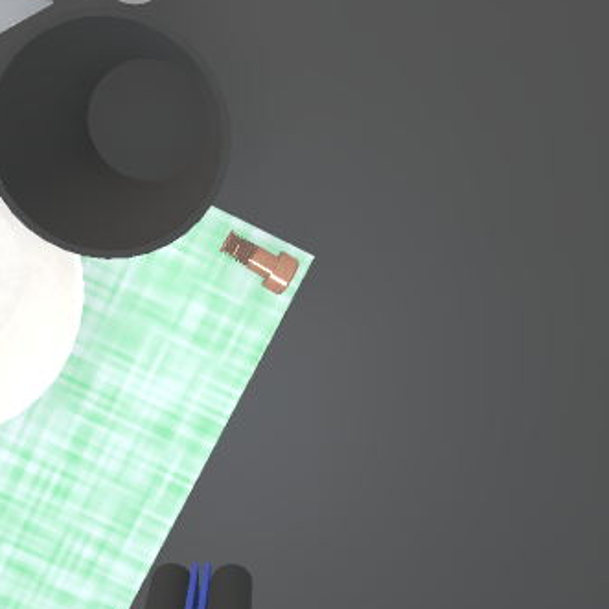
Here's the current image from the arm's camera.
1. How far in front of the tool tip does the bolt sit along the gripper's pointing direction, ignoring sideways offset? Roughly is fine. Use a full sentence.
Depth-wise, along the approach, the bolt lies in front of the fingers by 24 cm.
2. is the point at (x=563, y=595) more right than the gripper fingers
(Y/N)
Y
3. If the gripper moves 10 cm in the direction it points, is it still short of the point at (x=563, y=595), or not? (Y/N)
Y
